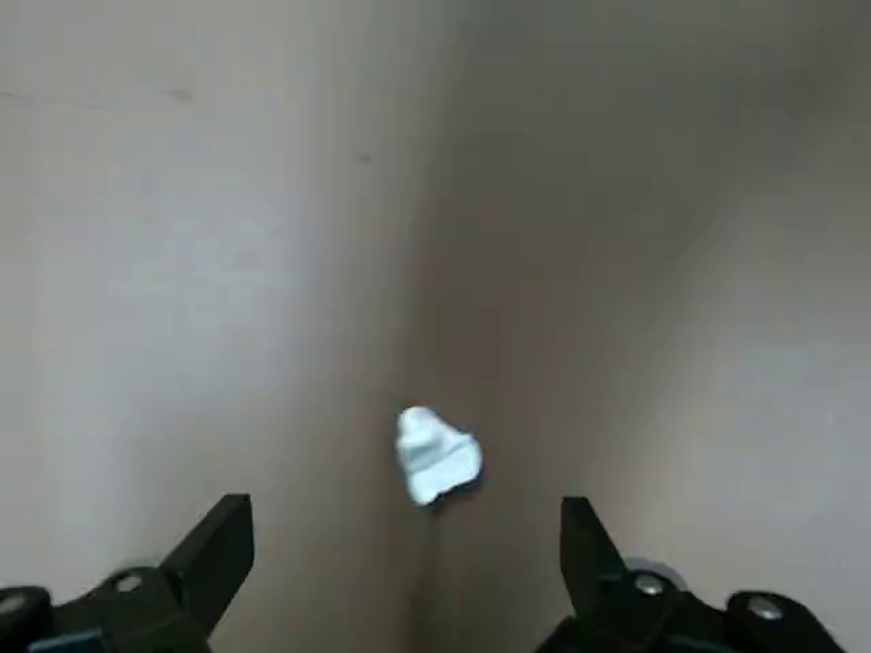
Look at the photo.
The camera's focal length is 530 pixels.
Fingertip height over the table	154 mm.
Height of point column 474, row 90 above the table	0 mm.
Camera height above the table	292 mm.
